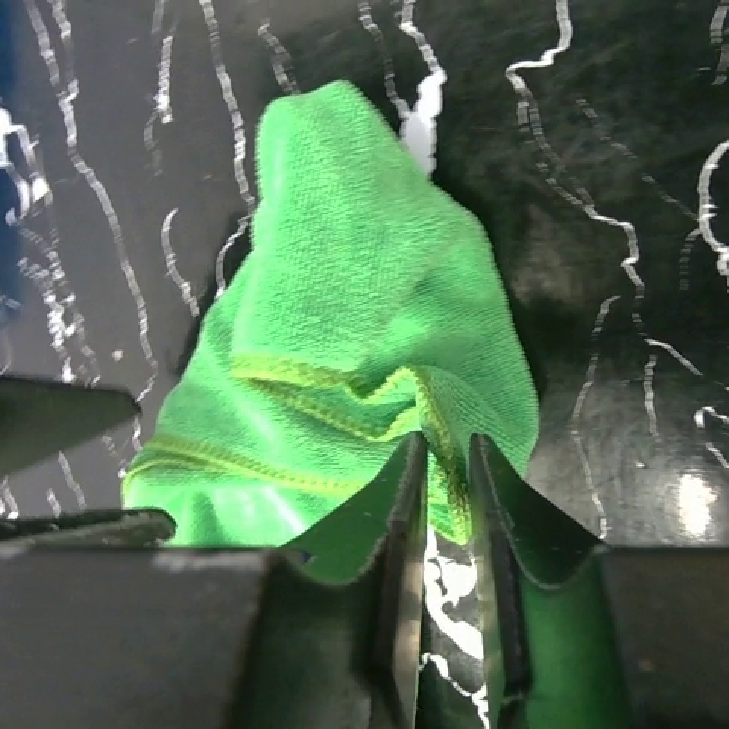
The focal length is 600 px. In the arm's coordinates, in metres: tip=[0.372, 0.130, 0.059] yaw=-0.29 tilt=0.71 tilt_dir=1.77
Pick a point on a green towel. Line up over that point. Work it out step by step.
Green towel: at (359, 333)
Going straight down, the gripper lands at: (455, 441)
Offset right in the picture ≈ -0.030 m
Offset up in the picture ≈ 0.026 m
Picture right, in the arm's axes = (cos(yaw), sin(yaw)) = (cos(-0.29), sin(-0.29)) = (0.958, -0.286)
Picture up, in the arm's axes = (-sin(yaw), cos(yaw)) = (0.286, 0.958)
Move = offset right × picture right + offset up × picture up = -0.030 × (0.958, -0.286) + 0.026 × (0.286, 0.958) = (-0.021, 0.033) m
Goal = tip + move = (0.372, 0.130) + (-0.021, 0.033) = (0.351, 0.163) m
Distance to move = √((-0.021)² + 0.033²) = 0.039 m
Lined up already (within 0.02 m)? 0.039 ≥ 0.02, so no
